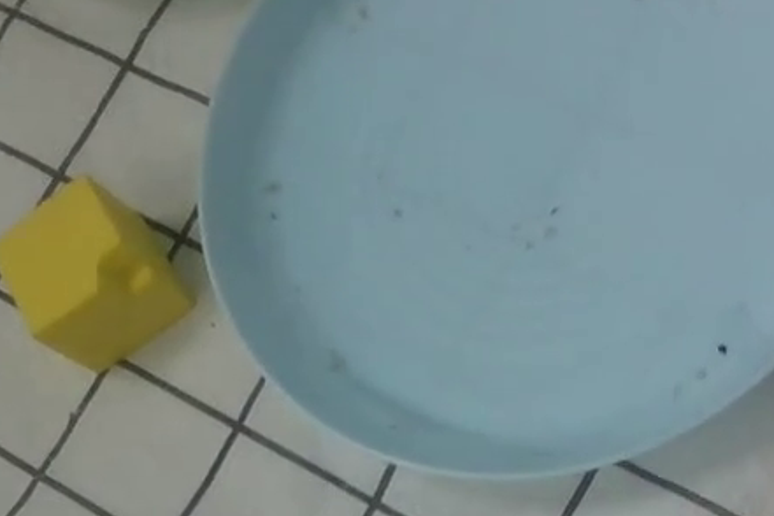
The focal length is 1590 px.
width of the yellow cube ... 4.3 centimeters.
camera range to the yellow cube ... 43.2 centimeters.
